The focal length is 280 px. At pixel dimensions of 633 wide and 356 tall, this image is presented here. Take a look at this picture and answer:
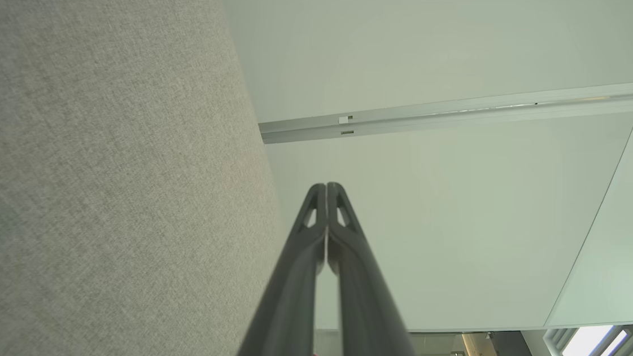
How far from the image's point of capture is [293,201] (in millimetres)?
904

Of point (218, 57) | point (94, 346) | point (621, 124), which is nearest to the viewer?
point (94, 346)

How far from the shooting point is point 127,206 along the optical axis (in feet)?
0.547

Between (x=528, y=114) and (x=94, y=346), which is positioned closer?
(x=94, y=346)

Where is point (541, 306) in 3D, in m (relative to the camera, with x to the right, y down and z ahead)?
(0.881, 0.503, 1.040)

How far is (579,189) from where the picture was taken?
0.744 meters

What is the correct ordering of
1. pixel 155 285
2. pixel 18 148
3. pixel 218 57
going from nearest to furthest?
pixel 18 148 → pixel 155 285 → pixel 218 57

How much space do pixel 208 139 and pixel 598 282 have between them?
1382 mm

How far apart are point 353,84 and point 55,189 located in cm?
63.3

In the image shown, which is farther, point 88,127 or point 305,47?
point 305,47

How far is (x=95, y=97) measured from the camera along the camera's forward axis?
0.149m

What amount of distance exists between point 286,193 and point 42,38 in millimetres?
777

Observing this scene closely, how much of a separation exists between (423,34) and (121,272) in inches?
26.16

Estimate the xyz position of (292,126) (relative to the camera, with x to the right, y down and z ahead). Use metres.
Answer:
(-0.064, -0.146, 0.751)

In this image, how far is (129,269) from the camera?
0.165 m

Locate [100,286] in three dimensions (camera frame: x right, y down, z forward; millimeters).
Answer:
(-119, 60, 146)

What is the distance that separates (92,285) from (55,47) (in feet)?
0.411

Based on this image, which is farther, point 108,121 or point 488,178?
point 488,178

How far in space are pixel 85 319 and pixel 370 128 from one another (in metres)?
0.686

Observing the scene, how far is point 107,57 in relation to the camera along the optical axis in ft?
0.519

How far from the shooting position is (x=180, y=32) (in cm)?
23.1

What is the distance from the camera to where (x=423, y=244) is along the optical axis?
0.937 meters

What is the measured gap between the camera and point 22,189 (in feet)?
0.373
